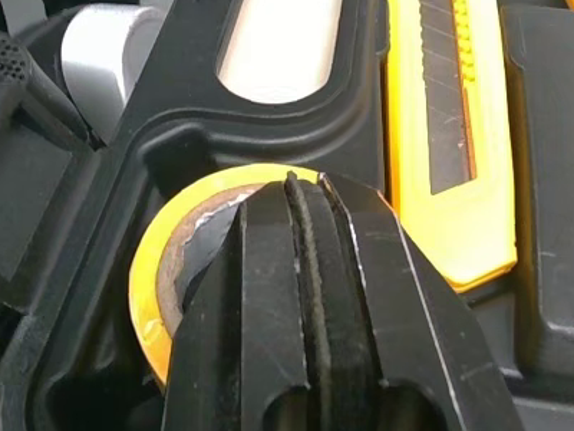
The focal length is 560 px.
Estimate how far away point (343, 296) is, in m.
0.064
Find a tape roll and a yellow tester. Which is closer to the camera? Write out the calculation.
Tape roll: at (224, 188), depth ≈ 9.9 cm
Yellow tester: at (451, 161), depth ≈ 12.1 cm
Comparison: 9.9 < 12.1
Answer: tape roll
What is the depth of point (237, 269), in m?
0.069
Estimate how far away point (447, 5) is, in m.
0.154
